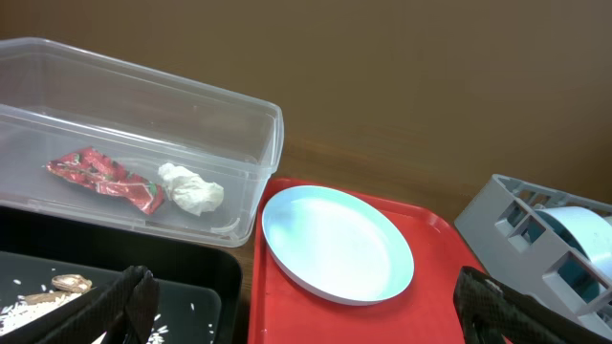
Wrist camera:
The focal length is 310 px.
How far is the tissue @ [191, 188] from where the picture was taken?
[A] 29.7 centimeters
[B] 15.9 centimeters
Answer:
A
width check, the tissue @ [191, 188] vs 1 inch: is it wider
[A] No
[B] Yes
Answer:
B
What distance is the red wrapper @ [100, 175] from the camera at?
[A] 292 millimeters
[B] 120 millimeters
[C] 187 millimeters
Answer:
A
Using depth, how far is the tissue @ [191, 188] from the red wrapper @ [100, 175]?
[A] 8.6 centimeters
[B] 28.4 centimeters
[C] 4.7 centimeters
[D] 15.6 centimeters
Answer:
A
